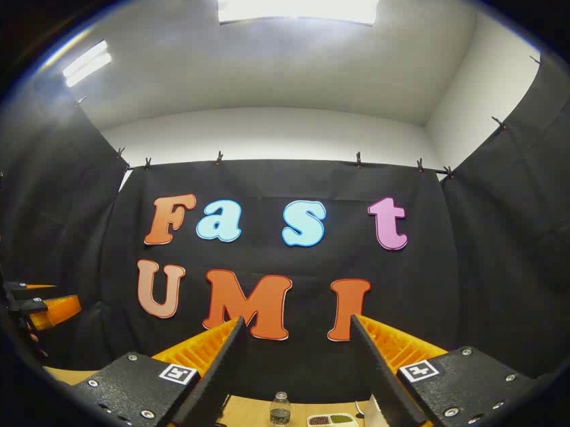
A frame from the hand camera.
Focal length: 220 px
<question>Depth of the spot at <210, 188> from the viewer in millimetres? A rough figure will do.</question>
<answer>1016</answer>
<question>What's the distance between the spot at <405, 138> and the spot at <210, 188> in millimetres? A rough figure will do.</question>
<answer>2001</answer>
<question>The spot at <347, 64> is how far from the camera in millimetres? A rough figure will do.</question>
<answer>1519</answer>
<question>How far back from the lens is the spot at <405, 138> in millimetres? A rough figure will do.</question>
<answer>1902</answer>
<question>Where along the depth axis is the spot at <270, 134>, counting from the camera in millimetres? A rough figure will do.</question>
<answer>1985</answer>
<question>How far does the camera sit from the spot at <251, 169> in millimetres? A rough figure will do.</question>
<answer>1079</answer>
